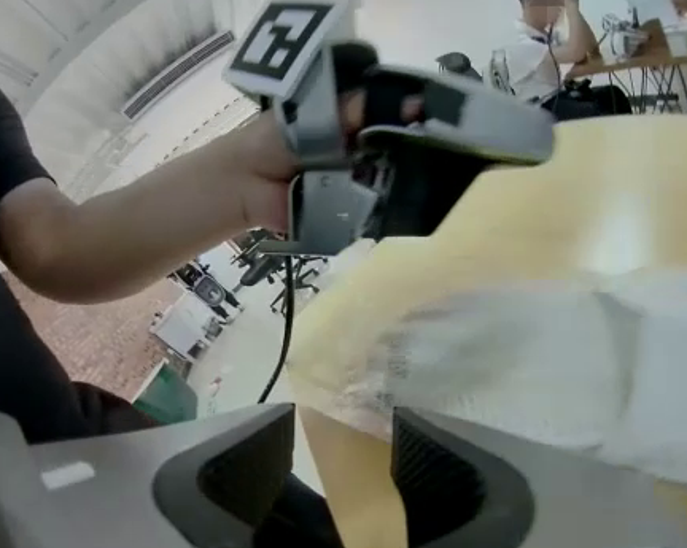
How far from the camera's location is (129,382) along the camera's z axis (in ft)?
7.623

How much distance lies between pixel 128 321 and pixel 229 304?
1487 millimetres

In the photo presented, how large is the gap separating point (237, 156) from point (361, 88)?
0.275 ft

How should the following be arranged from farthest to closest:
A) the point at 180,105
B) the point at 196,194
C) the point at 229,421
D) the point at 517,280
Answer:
the point at 180,105 > the point at 517,280 > the point at 196,194 > the point at 229,421

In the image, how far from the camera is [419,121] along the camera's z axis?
0.121 metres

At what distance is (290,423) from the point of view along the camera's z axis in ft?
0.257

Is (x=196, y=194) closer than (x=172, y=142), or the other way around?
(x=196, y=194)

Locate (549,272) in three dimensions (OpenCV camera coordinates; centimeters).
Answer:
(16.0, -0.3, 15.3)

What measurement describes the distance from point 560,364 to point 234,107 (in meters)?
5.315

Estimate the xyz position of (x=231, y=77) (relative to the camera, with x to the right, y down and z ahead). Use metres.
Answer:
(-0.071, -0.127, 0.122)

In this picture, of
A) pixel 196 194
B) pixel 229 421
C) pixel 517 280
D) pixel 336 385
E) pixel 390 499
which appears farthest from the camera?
pixel 336 385

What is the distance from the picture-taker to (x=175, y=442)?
0.149 feet

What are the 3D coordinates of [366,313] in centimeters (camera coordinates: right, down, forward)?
(2.6, 4.5, 26.9)

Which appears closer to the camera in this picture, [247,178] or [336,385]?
[247,178]

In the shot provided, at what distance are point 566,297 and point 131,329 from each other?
3.986 m

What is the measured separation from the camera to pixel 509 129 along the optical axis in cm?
11.1

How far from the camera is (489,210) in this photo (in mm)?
263

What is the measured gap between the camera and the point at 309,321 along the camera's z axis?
1.085 ft

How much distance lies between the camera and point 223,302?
3.133 m

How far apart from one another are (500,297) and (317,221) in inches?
5.88

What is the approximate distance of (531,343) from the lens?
4.86 inches

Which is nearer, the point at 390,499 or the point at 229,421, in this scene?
the point at 229,421

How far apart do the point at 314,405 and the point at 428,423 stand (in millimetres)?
158
